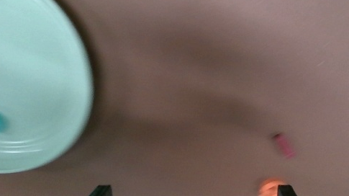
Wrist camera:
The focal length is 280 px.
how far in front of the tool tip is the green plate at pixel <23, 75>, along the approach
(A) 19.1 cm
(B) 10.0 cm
(B) 10.0 cm

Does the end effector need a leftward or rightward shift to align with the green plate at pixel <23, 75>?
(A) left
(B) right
(A) left

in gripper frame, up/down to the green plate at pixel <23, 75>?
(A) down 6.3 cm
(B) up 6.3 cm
(B) up 6.3 cm

